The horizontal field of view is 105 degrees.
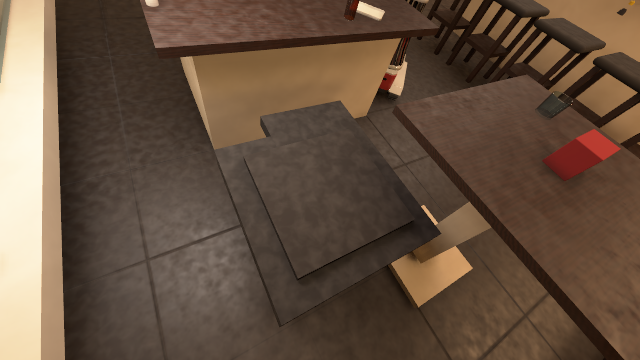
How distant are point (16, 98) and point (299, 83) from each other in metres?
1.280

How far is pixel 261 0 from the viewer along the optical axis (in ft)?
3.864

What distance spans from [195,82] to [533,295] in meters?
2.231

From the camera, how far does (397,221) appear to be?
928mm

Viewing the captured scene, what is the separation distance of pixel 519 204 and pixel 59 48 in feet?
9.313

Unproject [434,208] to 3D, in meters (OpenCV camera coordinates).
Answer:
(0.763, 0.190, 1.643)

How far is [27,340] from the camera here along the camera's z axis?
26.62 inches

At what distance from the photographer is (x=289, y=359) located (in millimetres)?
1048

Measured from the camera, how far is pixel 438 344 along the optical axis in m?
1.192

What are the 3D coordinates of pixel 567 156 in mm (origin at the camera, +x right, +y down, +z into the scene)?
(691, -66, 688)

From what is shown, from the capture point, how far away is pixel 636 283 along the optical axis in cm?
56.0

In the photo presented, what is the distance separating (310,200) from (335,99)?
101.5 centimetres

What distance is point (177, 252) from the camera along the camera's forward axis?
46.93 inches

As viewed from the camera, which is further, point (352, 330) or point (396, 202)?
point (352, 330)

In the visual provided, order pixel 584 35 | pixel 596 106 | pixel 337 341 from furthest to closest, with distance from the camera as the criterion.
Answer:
pixel 596 106
pixel 584 35
pixel 337 341

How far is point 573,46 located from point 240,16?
8.009ft

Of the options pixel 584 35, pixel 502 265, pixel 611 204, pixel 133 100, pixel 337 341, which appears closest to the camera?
pixel 611 204

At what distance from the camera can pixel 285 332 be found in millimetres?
1098

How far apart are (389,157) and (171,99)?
1.603 m

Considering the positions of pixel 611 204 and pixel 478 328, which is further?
pixel 478 328

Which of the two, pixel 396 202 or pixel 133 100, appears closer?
pixel 396 202

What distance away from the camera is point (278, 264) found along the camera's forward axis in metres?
0.789

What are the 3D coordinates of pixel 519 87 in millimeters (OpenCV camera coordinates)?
(794, -368, 981)
